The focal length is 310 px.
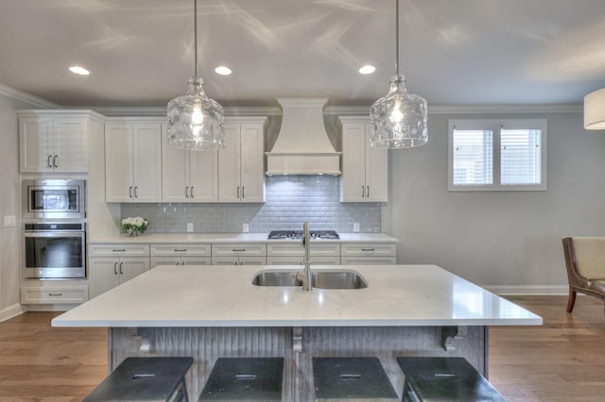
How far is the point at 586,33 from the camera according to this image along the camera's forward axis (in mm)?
2365

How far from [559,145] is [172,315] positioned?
5.08m

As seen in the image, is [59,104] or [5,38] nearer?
[5,38]

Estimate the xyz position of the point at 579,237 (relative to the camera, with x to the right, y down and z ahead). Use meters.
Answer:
(3.42, 0.45, 3.86)

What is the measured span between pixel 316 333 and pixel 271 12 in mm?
2045

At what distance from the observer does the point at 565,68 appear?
2.98 metres

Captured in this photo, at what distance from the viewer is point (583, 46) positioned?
101 inches

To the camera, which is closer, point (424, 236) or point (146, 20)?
point (146, 20)

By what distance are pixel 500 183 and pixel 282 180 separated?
295 cm

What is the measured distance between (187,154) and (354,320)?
3253 millimetres

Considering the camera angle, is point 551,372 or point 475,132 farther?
point 475,132

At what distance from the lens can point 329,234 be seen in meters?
3.85

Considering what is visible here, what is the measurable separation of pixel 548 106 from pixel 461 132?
1149mm

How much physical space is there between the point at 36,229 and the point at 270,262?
2.71 m

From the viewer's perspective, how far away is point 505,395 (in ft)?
6.93

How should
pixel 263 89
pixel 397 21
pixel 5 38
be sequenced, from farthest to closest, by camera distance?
pixel 263 89 > pixel 5 38 > pixel 397 21

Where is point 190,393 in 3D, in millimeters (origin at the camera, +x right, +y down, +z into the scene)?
(-607, 1047, 1688)

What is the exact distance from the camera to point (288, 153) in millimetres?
3678

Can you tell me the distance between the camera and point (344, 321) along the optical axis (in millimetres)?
1289

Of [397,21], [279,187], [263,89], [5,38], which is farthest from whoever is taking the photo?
[279,187]

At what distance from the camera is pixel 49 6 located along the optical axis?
201 centimetres

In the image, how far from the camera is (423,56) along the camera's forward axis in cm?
271

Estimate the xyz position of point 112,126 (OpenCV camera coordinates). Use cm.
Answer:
(-236, -92, 386)
